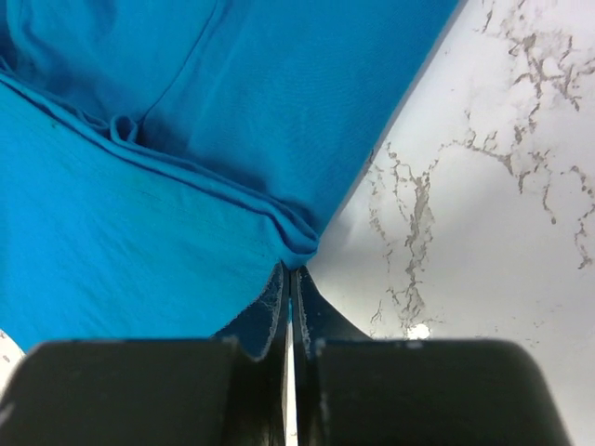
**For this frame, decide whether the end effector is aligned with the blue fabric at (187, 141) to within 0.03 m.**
nope

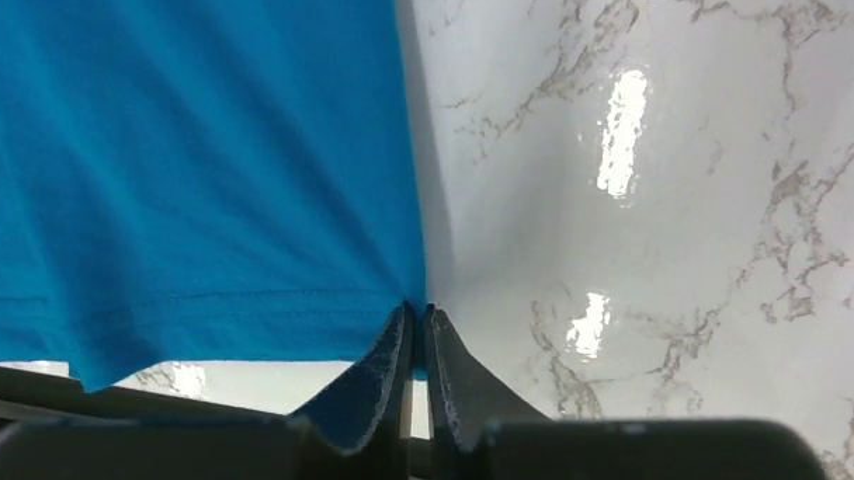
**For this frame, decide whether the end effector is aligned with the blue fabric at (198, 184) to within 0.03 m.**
nope

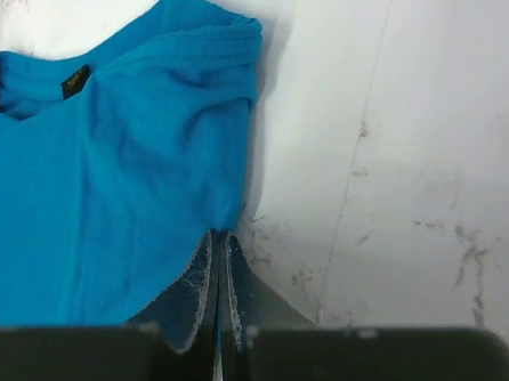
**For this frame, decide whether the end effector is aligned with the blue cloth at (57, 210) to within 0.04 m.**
nope

